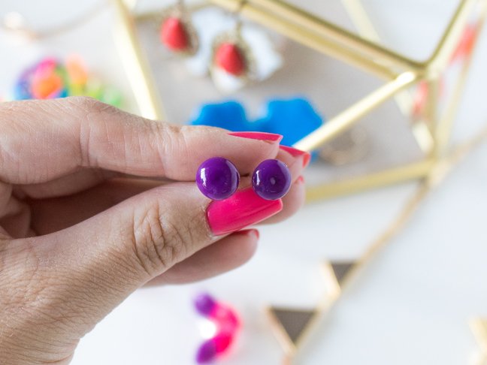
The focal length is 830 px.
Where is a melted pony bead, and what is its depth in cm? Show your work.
Position in the image: (221, 324)
Opposite edges: (213, 360), (216, 300)
Size in pixels = √((216 - 213)² + (360 - 300)²) = 60 px
Real size ≈ 2.0 cm
Distance from the camera = focal length · real size / size in pixels = 830 · 2.0 / 60 = 27.7 cm
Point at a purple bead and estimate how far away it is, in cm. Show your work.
Position in the image: (217, 178)
Opposite edges: (201, 164), (234, 192)
Size in pixels = √((234 - 201)² + (192 - 164)²) = 43 px
Real size ≈ 1.1 cm
Distance from the camera = focal length · real size / size in pixels = 830 · 1.1 / 43 = 21.2 cm
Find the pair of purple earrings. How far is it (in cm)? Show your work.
Position in the image: (228, 179)
Opposite edges: (196, 178), (290, 180)
Size in pixels = √((290 - 196)² + (180 - 178)²) = 94 px
Real size ≈ 2.3 cm
Distance from the camera = focal length · real size / size in pixels = 830 · 2.3 / 94 = 20.3 cm
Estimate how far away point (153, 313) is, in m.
0.282
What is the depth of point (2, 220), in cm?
23.8
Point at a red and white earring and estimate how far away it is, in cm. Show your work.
Position in the image: (232, 59)
Opposite edges: (231, 90), (237, 10)
Size in pixels = √((237 - 231)² + (90 - 10)²) = 80 px
Real size ≈ 2.8 cm
Distance from the camera = focal length · real size / size in pixels = 830 · 2.8 / 80 = 29.1 cm
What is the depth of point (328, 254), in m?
0.295
